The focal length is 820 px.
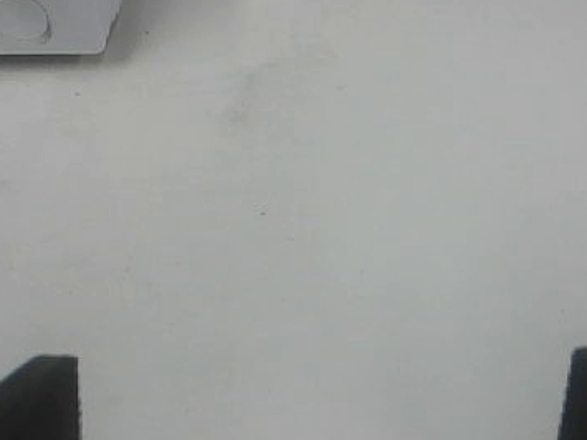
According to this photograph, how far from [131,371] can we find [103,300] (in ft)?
0.147

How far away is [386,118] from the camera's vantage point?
1.650ft

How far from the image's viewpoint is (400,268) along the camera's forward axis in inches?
17.03

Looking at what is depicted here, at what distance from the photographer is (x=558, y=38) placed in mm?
549

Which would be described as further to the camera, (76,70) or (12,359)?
(76,70)

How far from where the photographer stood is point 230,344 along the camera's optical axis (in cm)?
40.6

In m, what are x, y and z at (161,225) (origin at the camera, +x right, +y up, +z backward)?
(-0.072, -0.003, -0.454)

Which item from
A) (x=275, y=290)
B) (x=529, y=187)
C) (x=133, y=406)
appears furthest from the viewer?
(x=529, y=187)

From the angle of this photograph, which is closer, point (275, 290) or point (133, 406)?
point (133, 406)

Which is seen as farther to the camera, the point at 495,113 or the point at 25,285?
the point at 495,113

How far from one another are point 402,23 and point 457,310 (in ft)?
0.761

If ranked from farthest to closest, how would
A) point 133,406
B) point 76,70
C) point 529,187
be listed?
point 76,70, point 529,187, point 133,406

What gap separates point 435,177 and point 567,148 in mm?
84

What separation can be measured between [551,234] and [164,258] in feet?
0.684

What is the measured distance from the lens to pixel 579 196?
1.515ft

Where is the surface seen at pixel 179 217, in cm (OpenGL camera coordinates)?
(-6.3, 0.1, -45.7)

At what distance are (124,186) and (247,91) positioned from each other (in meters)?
0.103

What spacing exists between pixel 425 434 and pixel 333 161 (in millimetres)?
173

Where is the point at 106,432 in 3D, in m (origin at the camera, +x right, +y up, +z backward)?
(-0.084, -0.096, -0.381)

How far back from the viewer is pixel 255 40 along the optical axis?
552 millimetres

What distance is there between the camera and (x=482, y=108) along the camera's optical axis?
50.8 centimetres

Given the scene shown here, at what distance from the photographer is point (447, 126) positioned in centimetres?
49.8

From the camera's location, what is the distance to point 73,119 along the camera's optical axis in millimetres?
507
